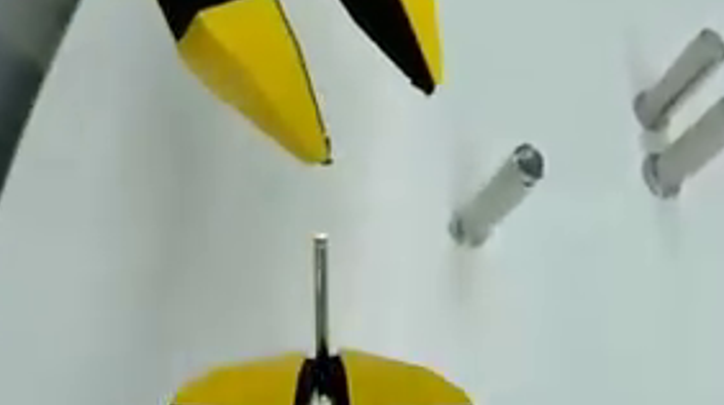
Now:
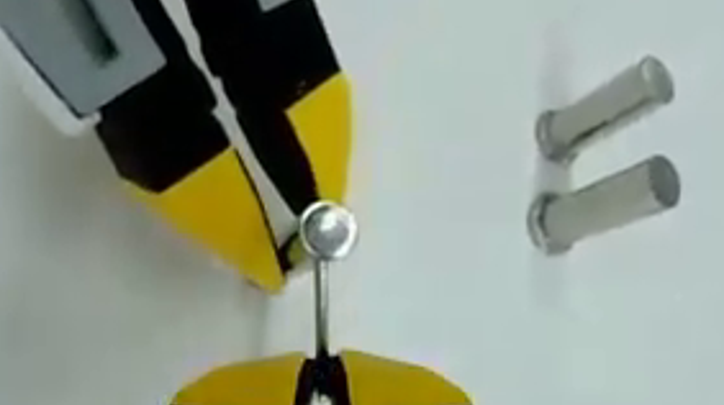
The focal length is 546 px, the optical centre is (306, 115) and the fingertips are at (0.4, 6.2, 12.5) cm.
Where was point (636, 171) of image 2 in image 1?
[712, 112]
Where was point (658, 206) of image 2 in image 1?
out of view
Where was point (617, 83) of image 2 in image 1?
[685, 56]
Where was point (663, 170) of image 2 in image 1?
out of view
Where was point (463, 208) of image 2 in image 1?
[593, 173]
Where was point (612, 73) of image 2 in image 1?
[680, 50]
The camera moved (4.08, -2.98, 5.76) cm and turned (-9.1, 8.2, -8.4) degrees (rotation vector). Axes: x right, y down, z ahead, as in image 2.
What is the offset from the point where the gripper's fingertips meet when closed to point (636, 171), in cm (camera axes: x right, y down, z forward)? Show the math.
Match in image 1: (712, 112)
Lens distortion: large, but it mostly cancels out here
With the camera's turn undone = (712, 112) rotated by (9.1, -8.2, 8.4) degrees = (606, 78)
Disparity in y = 78 - 171 = -93 px
Pixels from centre = 78 - 115 = -37 px
Depth = (focal length * move down - pixels from centre * move ahead) / disparity = (546 * (-2.98) - (-37) * 5.76) / (-93) = (-1627.08 - (-213.12)) / (-93) = -1413.96 / (-93) = 15.2 cm
Right of the camera: about 10.6 cm
Down from the camera: about 1.8 cm
Offset = (right, down, depth) - fingertips = (10.6, 1.8, 15.2) - (0.4, 6.2, 12.5) = (10.2, -4.4, 2.7) cm
Would the fingertips close on that exact spot? no
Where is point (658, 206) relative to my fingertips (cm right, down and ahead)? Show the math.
Match in image 1: out of view, so can't triangulate
Depth: about 15.1 cm
Right of the camera: about 11.6 cm
Down from the camera: about 3.0 cm
Offset = (right, down, depth) - fingertips = (11.6, 3.0, 15.1) - (0.4, 6.2, 12.5) = (11.2, -3.2, 2.6) cm
Would the fingertips close on that exact spot? no
